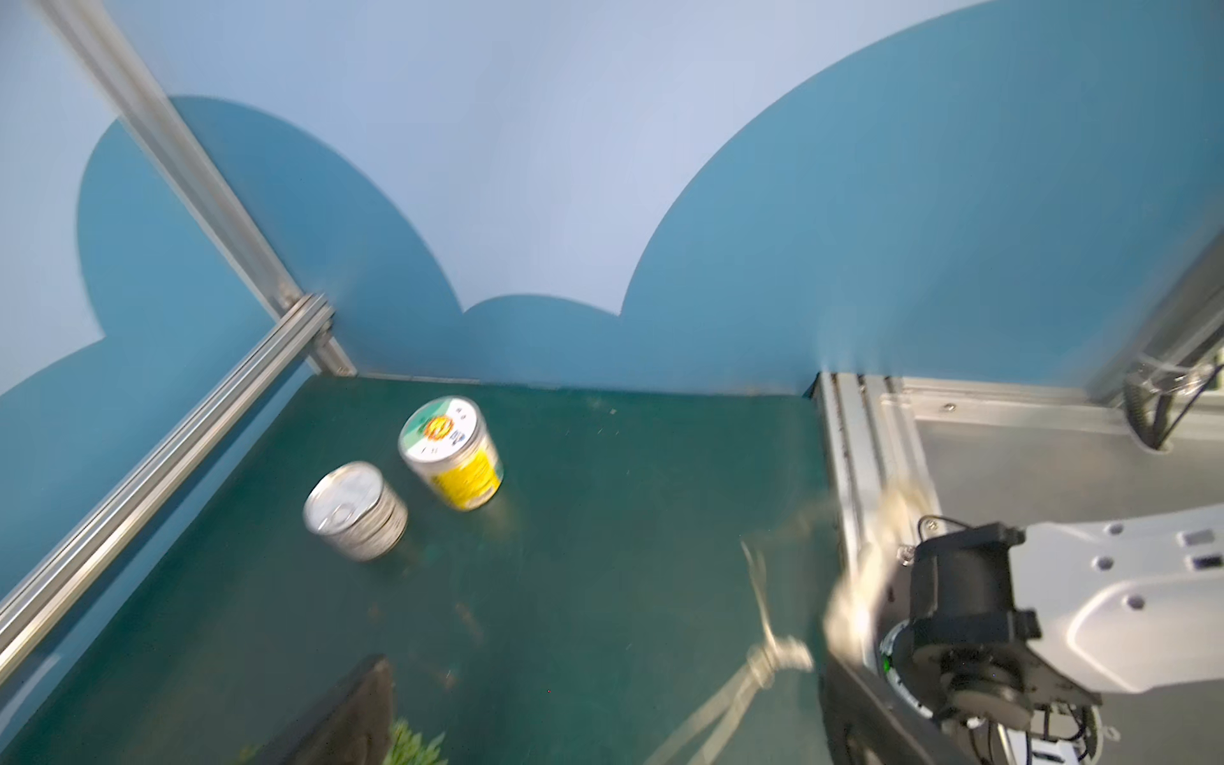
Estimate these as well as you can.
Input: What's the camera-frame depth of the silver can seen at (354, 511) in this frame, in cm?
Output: 41.0 cm
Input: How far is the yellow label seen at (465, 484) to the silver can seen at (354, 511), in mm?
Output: 103 mm
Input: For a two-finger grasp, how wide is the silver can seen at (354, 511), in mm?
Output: 94 mm
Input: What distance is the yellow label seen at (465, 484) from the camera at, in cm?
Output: 43.8 cm
